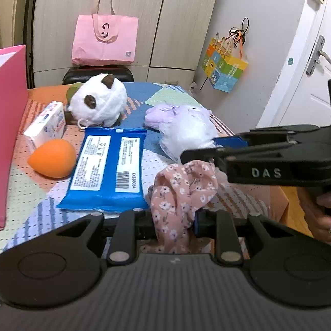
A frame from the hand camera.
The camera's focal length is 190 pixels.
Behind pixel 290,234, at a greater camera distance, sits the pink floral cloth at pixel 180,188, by 4.6 centimeters.
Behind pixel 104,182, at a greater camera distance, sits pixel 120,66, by 70.0 centimeters.
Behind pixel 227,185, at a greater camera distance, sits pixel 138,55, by 74.2 centimeters.
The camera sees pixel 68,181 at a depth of 18.4 centimeters.
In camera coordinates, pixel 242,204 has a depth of 20.7 centimeters.
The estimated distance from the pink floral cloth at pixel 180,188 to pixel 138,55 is 108.5 centimeters.
